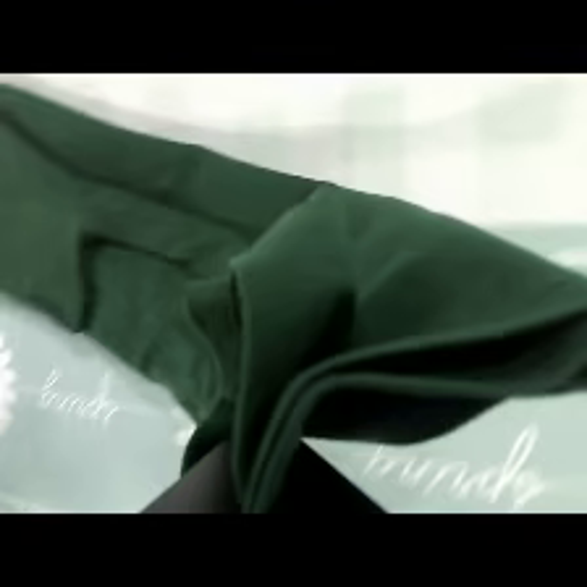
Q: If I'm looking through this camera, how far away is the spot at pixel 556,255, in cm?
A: Approximately 29.7cm
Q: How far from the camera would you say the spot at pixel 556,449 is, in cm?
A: Approximately 30.8cm
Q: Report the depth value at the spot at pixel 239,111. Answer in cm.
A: Approximately 38.5cm
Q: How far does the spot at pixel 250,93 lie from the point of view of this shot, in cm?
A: Approximately 37.8cm
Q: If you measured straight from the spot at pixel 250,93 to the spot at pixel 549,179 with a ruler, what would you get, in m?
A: Approximately 0.185m
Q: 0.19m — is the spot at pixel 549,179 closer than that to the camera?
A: Nope
